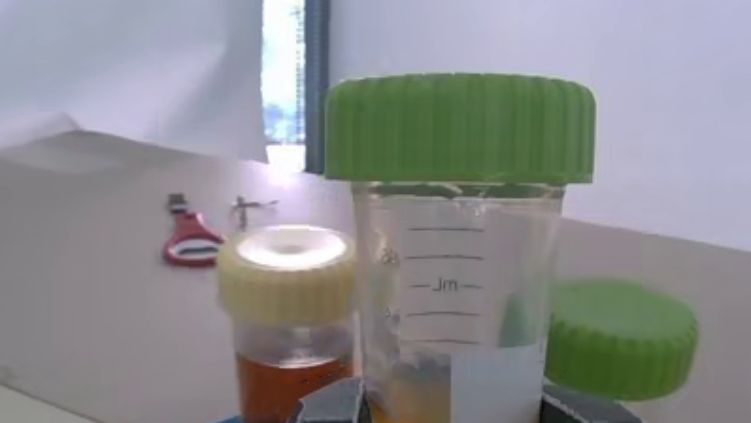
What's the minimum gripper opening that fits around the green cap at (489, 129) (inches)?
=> 0.4 inches
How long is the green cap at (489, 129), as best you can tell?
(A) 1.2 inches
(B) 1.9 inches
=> A
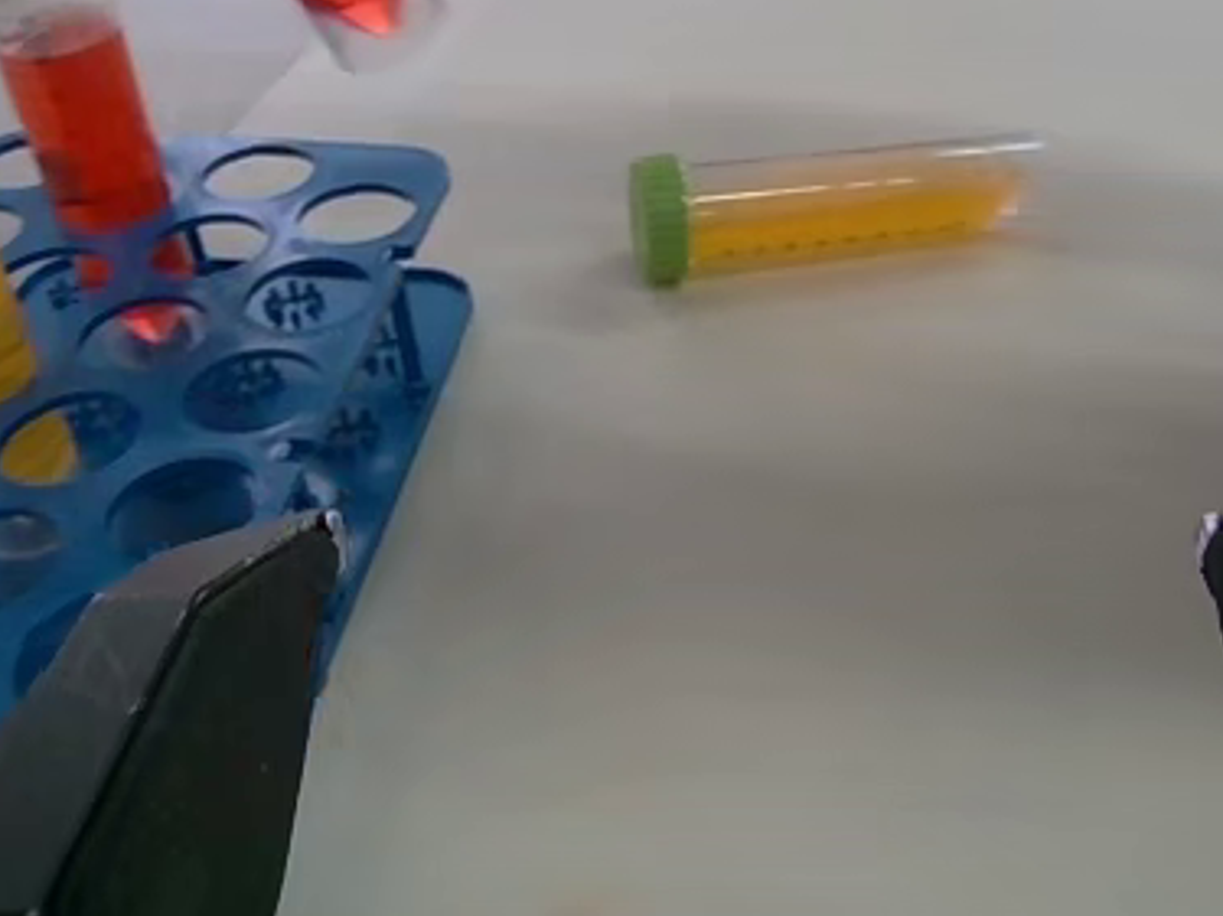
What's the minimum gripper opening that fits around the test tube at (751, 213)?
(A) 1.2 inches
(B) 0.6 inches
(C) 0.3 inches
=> A
